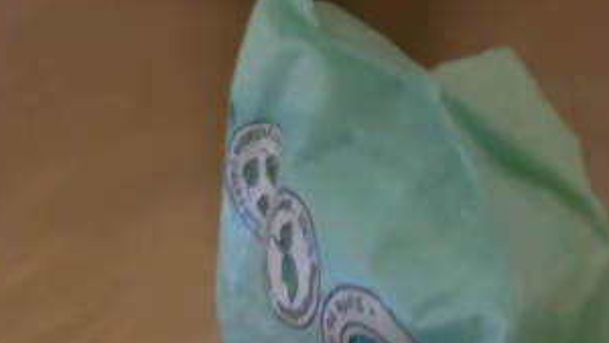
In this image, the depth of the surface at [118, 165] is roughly 18.6 centimetres.
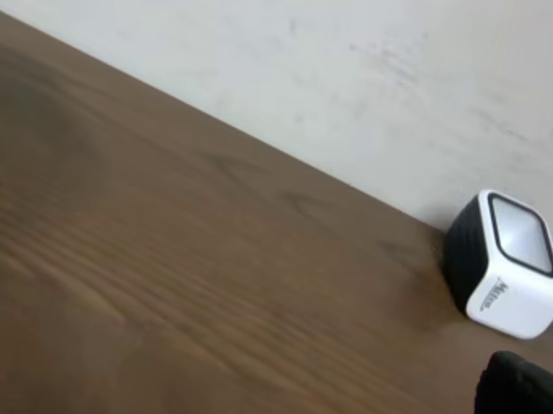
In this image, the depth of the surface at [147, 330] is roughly 31.5 centimetres.
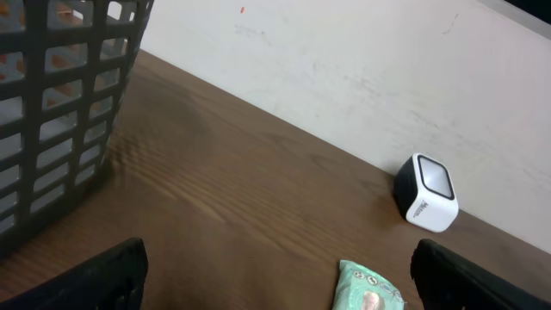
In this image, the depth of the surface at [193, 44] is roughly 56.8 centimetres.
